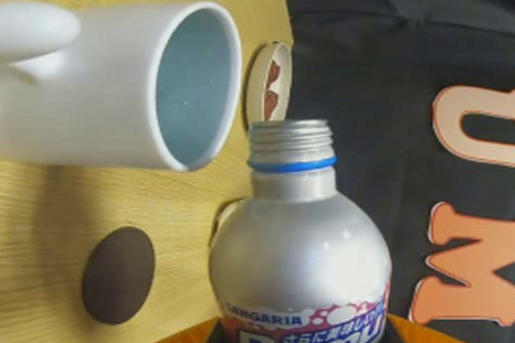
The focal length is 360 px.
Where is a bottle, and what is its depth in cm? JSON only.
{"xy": [298, 259], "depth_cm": 10.2}
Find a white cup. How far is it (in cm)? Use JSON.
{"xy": [102, 85], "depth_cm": 8.6}
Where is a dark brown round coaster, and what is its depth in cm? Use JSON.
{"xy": [116, 281], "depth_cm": 24.1}
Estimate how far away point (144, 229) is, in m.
0.28
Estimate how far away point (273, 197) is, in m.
0.11
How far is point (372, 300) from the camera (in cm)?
11.2
